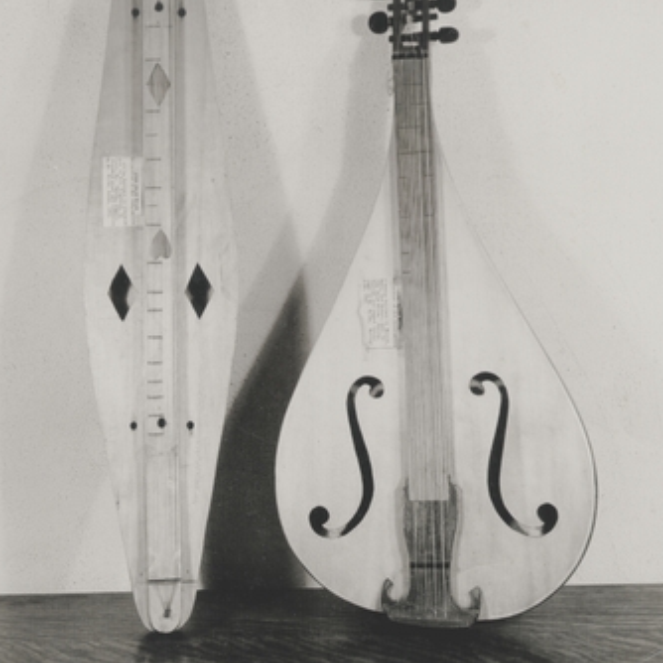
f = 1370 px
The instrument neck at (421, 284) is approximately 0.04 m in width.
From one end to the other, the instrument neck at (421, 284) is roughly 0.48 m.
Measured end to end, the f-hole soundhole at (497, 465) is approximately 0.18 m.
